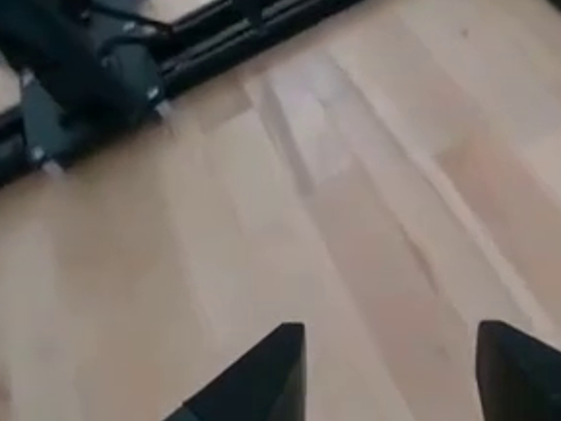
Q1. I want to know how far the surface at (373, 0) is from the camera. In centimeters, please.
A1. 55.0 centimeters.

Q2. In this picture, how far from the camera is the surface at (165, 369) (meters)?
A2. 0.409 meters.

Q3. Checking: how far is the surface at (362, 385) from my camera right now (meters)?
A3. 0.355 meters.

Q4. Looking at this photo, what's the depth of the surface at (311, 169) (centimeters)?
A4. 46.3 centimeters.

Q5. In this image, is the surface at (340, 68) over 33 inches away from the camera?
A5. No.

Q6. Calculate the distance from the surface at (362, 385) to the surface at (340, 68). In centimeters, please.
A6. 26.8 centimeters.

